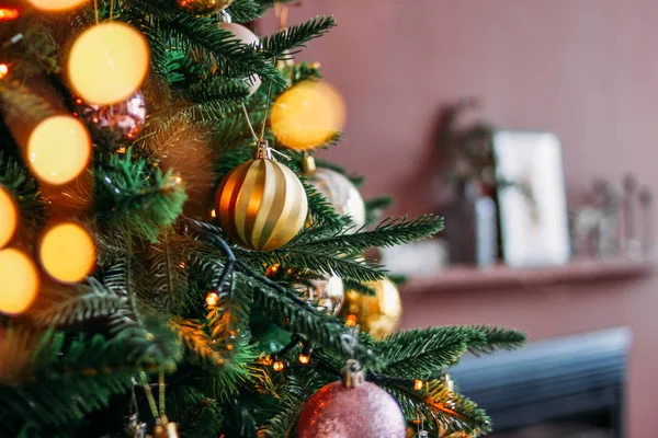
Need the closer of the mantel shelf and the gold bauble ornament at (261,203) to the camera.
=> gold bauble ornament
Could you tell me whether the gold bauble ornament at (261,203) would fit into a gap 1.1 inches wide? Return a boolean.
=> false
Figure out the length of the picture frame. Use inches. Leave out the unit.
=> 11.1
